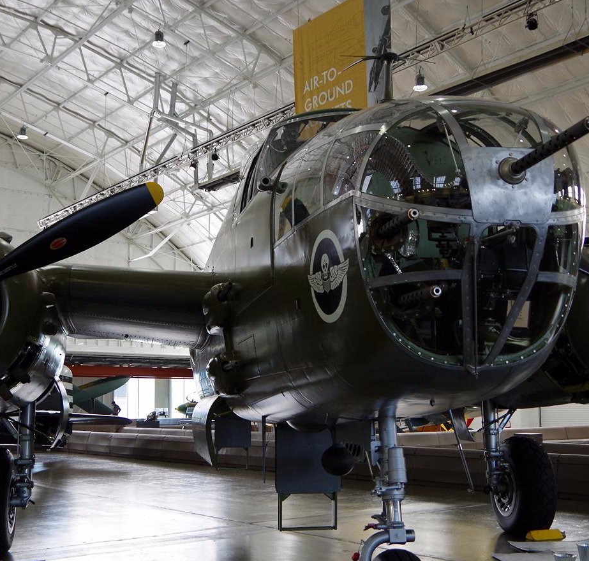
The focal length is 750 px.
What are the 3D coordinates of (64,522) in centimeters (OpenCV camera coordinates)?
(-308, 325, 997)

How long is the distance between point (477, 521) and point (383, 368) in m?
6.31

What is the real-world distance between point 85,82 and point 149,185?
26.8 m

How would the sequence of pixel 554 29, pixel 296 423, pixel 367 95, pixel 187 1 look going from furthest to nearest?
pixel 187 1 → pixel 554 29 → pixel 367 95 → pixel 296 423

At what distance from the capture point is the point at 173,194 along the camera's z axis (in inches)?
1531

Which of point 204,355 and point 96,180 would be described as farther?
point 96,180

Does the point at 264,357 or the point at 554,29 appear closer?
the point at 264,357

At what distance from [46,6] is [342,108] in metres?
22.4

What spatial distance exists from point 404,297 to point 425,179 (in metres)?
0.61

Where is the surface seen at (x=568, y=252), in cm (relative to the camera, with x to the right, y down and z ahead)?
(149, -15, 406)

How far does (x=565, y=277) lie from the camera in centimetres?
404

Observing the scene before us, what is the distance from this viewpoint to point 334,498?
23.7 feet

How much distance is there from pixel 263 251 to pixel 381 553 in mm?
2270

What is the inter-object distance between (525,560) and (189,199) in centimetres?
3340

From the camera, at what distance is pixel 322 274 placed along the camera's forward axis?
14.2 ft

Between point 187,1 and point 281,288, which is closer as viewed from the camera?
point 281,288

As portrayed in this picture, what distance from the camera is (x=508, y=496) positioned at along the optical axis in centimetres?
829

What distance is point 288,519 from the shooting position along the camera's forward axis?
33.0 ft

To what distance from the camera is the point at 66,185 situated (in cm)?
4168

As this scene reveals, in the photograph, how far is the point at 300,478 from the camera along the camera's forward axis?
6.98m

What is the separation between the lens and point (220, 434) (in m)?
7.78

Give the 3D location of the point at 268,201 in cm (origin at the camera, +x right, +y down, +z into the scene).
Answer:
(-18, -57, 542)

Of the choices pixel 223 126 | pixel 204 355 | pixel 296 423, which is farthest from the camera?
pixel 223 126
